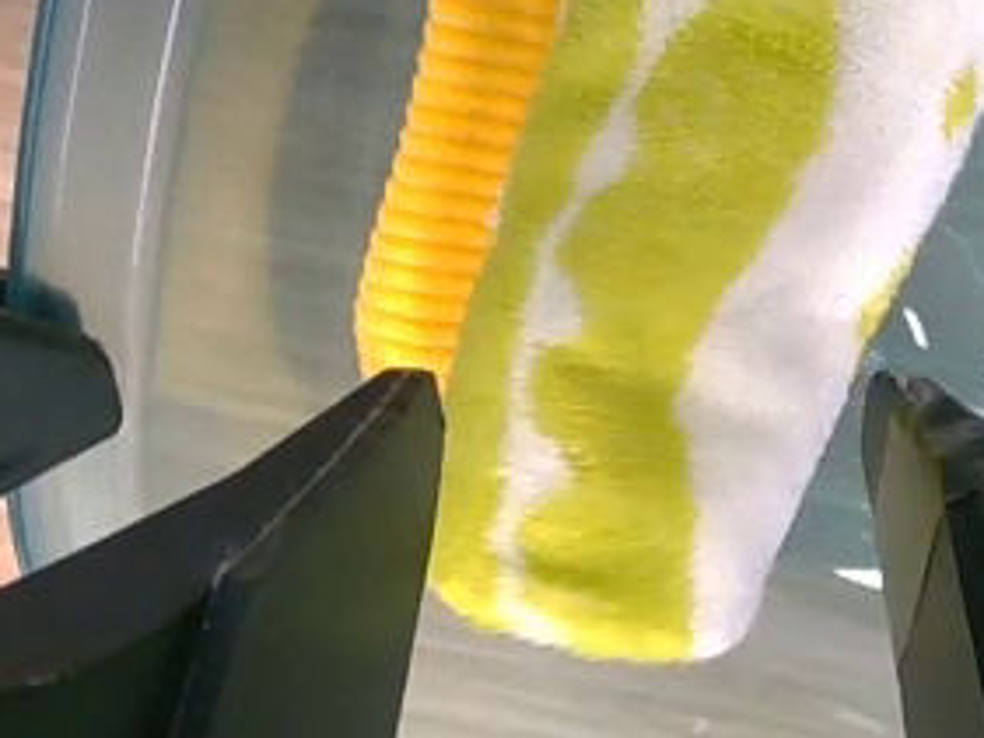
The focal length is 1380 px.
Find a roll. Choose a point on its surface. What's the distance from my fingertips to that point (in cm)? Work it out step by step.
Where the fingertips would meet: pixel (644, 402), depth ≈ 14.9 cm
Roll: pixel (702, 173), depth ≈ 16.3 cm
Ahead = object depth − fingertip depth = 16.3 − 14.9 = 1.4 cm
Right of the fingertips ≈ 0.7 cm
Down from the fingertips ≈ -2.5 cm
Distance = √(ahead² + right² + down²) = √(1.4² + 0.7² + (-2.5)²) = 2.9 cm
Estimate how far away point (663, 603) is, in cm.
17.2
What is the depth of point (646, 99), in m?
0.163
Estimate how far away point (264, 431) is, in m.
0.262
